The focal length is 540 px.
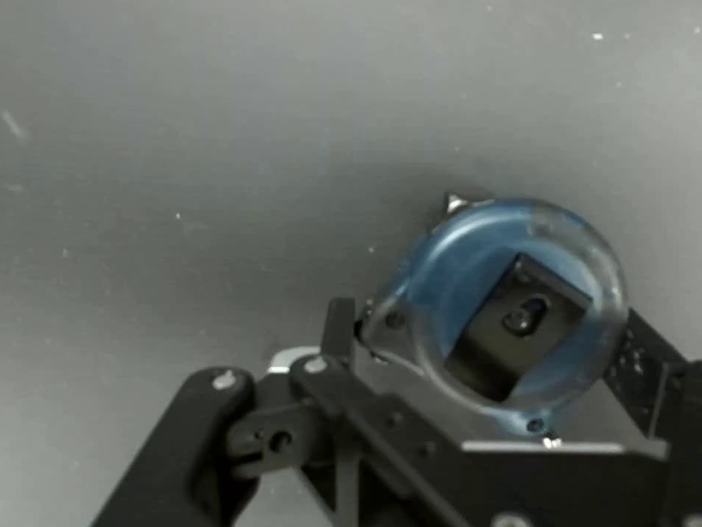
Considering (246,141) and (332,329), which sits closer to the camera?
(332,329)

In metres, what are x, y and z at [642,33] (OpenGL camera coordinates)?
(0.087, 0.069, -0.158)

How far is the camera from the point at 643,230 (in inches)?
6.72

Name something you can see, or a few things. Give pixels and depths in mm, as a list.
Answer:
- tape [469,271]: 136 mm

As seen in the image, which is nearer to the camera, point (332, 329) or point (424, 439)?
point (424, 439)

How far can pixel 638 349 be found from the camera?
137 mm

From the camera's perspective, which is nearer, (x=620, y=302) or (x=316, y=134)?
(x=620, y=302)

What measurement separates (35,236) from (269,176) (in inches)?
3.53

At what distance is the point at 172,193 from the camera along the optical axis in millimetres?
191

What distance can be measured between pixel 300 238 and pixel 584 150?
97mm

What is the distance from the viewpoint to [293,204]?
7.30 inches

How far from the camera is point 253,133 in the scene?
0.18 metres

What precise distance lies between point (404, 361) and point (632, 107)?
105mm

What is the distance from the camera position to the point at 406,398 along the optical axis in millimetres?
196

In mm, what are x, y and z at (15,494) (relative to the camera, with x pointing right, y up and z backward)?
(-138, -95, -232)

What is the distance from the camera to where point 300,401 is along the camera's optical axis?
113mm

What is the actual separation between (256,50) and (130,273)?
0.09 meters

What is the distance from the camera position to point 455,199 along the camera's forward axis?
0.16 meters
